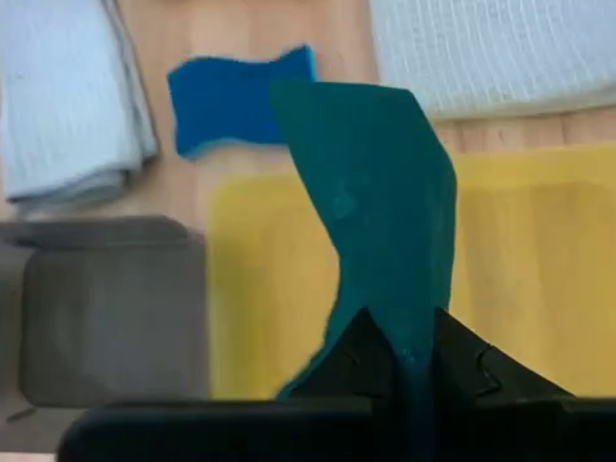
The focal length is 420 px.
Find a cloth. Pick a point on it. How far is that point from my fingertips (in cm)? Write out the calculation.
Where the fingertips would meet: at (393, 308), depth ≈ 11.0 cm
Cloth: at (76, 135), depth ≈ 29.0 cm
Forward = object depth - fingertip depth = 29.0 - 11.0 = 18.0 cm
Right of the fingertips ≈ -20.6 cm
Down from the fingertips ≈ -9.0 cm
Distance = √(forward² + right² + down²) = √(18.0² + (-20.6)² + (-9.0)²) = 28.8 cm
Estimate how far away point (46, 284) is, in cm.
31.3
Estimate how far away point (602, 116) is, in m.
0.266
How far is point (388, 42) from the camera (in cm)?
27.2
